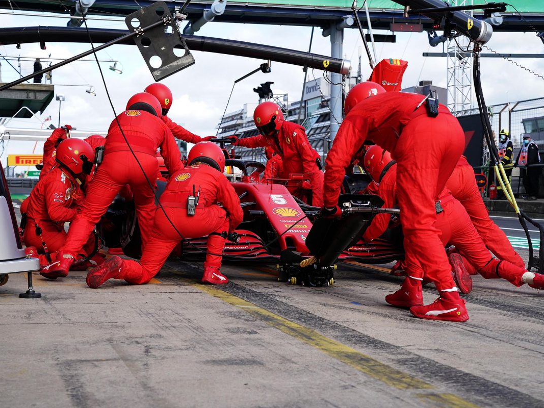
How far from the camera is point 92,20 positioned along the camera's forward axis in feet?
21.9

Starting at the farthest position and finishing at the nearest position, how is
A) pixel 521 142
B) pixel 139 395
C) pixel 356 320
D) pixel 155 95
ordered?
pixel 521 142 → pixel 155 95 → pixel 356 320 → pixel 139 395

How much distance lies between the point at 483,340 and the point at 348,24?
76.4ft

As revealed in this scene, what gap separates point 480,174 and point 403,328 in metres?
15.8

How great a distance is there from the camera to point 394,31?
25.6 meters

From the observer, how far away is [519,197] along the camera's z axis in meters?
18.5

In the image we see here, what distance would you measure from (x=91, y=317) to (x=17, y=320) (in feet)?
1.50

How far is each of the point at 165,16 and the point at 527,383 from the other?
3709 mm

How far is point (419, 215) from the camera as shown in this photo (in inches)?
181

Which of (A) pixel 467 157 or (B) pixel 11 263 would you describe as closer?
(B) pixel 11 263

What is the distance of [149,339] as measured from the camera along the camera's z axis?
12.1ft

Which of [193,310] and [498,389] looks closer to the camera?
[498,389]

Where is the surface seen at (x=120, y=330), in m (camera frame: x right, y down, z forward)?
(-0.92, 0.77, 3.91)

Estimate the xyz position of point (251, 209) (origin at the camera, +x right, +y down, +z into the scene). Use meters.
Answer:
(-0.23, 0.06, 7.13)

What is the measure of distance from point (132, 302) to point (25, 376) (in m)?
1.97

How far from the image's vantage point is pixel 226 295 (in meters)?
5.43

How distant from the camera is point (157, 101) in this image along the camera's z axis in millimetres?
7352

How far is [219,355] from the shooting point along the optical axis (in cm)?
338

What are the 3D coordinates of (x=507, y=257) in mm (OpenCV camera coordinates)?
(2134, 488, 5913)

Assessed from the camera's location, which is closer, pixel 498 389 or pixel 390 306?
pixel 498 389

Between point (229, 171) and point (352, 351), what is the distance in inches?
276

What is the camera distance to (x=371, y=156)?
661cm

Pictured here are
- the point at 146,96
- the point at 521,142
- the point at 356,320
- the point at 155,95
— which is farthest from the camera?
the point at 521,142
